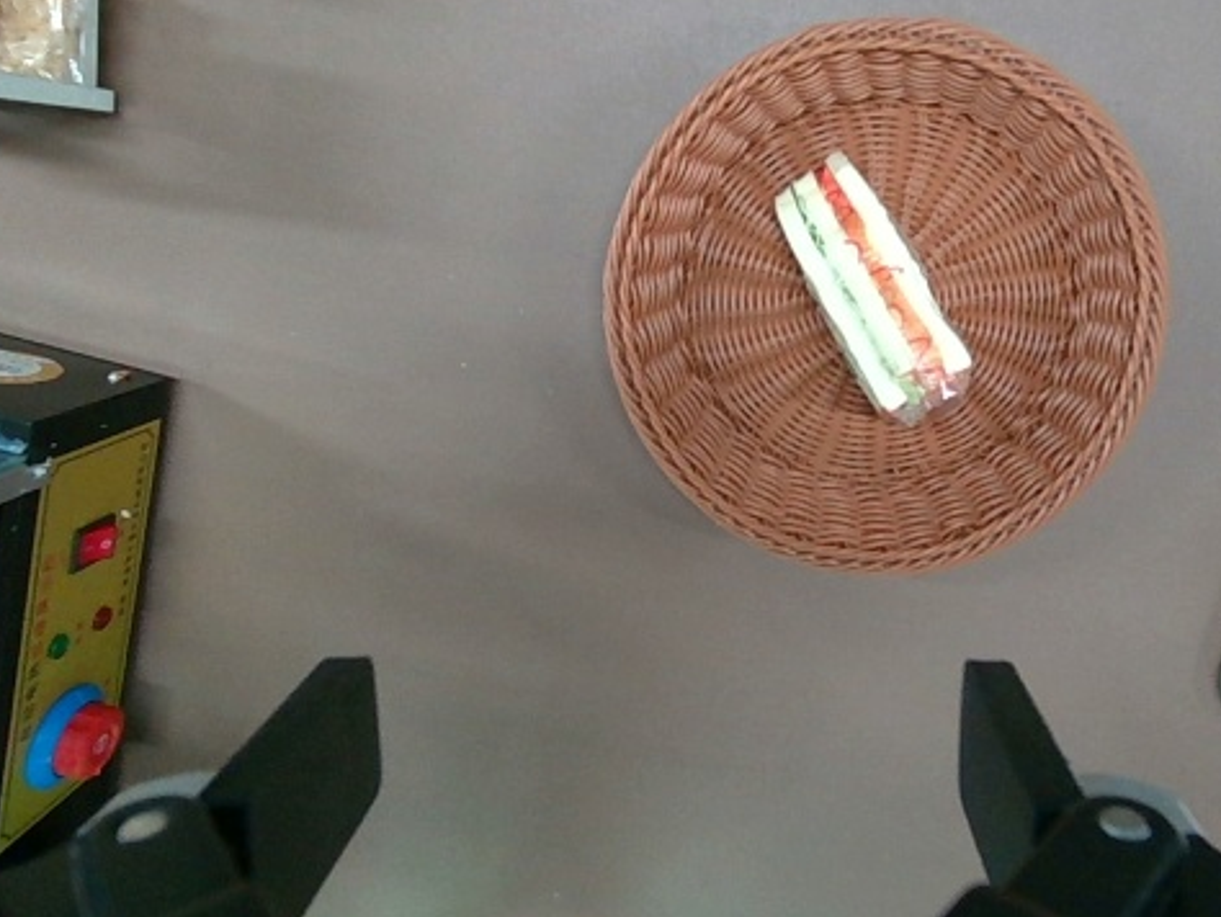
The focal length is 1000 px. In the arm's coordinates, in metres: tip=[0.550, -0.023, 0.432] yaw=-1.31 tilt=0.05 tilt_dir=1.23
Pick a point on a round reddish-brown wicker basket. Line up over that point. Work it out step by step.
Round reddish-brown wicker basket: pixel (696, 346)
Spot straight below the gripper: (757, 349)
Gap right in the picture ≈ -0.034 m
Gap up in the picture ≈ 0.002 m
Picture right, in the arm's axes = (cos(yaw), sin(yaw)) = (cos(-1.31), sin(-1.31)) = (0.258, -0.966)
Picture up, in the arm's axes = (-sin(yaw), cos(yaw)) = (0.966, 0.258)
Move = gap right × picture right + gap up × picture up = -0.034 × (0.258, -0.966) + 0.002 × (0.966, 0.258) = (-0.007, 0.033) m
Goal = tip + move = (0.550, -0.023) + (-0.007, 0.033) = (0.543, 0.010) m
Length of the move = √((-0.007)² + 0.033²) = 0.034 m
Lined up before moving (within 0.02 m)? 0.034 ≥ 0.02, so no
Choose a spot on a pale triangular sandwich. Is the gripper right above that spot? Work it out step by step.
Pale triangular sandwich: pixel (871, 287)
Spot straight below the gripper: (757, 349)
Gap right in the picture ≈ 0.058 m
Gap up in the picture ≈ 0.040 m
Picture right, in the arm's axes = (cos(yaw), sin(yaw)) = (cos(-1.31), sin(-1.31)) = (0.258, -0.966)
Picture up, in the arm's axes = (-sin(yaw), cos(yaw)) = (0.966, 0.258)
Move = gap right × picture right + gap up × picture up = 0.058 × (0.258, -0.966) + 0.040 × (0.966, 0.258) = (0.054, -0.046) m
Goal = tip + move = (0.550, -0.023) + (0.054, -0.046) = (0.604, -0.069) m
Length of the move = √(0.054² + (-0.046)²) = 0.071 m
Lined up (within 0.02 m)? 0.071 ≥ 0.02, so no
